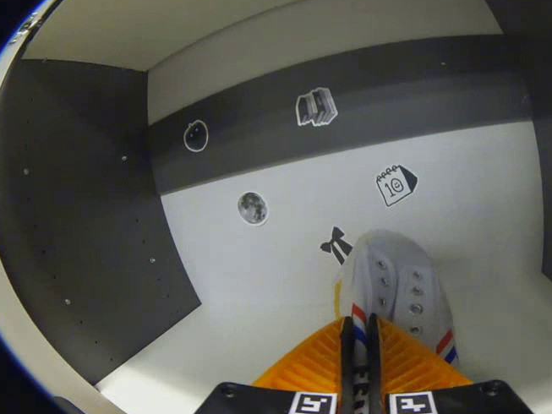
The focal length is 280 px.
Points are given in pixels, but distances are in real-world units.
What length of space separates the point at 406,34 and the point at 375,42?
3.6 cm

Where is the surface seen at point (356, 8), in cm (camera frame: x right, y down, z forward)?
(6.8, -26.5, 22.4)

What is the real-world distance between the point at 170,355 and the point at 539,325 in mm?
391

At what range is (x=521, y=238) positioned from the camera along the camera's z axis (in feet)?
0.653

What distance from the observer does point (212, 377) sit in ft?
0.695

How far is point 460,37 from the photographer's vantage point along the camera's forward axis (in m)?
0.182

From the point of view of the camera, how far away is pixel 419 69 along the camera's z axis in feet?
0.698

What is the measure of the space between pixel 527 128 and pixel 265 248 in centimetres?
33.6

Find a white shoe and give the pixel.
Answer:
[401, 282]

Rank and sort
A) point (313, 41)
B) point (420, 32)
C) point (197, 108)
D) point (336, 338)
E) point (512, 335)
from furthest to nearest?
point (197, 108)
point (313, 41)
point (420, 32)
point (512, 335)
point (336, 338)

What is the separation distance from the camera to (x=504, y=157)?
0.193 m

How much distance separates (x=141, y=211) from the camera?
13.70 inches

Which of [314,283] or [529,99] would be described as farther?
[314,283]

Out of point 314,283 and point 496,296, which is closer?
point 496,296

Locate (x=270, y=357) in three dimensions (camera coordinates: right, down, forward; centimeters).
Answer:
(-1.7, 16.7, 23.0)

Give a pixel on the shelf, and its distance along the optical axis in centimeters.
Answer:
(223, 349), 26.2 centimeters

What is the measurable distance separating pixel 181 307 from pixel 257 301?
0.402 feet

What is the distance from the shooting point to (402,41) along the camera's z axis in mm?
213

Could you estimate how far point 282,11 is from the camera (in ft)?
0.857
